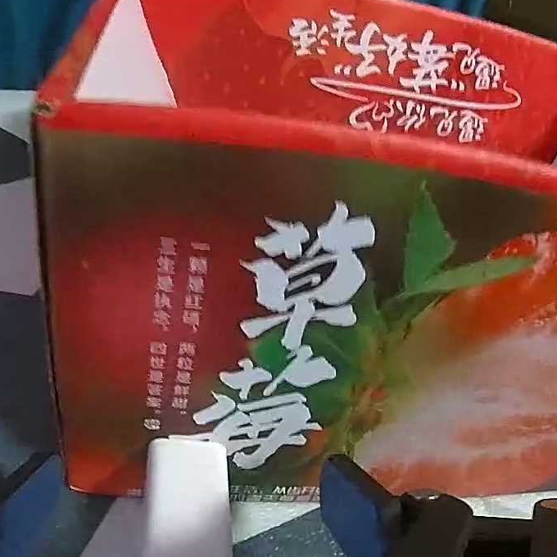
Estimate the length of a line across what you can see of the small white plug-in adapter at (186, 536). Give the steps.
Actual span ≈ 2.2 cm
Edges: (143, 536), (232, 536)
Apparent span = 232 − 143 = 89 px
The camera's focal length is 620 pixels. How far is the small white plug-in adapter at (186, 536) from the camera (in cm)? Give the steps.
Distance = focal length × actual span / apparent span = 620 × 2.2 / 89 = 15.3 cm
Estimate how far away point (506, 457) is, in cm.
18.4
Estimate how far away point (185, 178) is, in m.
0.120
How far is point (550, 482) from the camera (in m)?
0.199
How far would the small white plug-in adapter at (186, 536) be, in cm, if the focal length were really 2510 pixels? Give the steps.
Distance = focal length × actual span / apparent span = 2510 × 2.2 / 89 = 62.0 cm
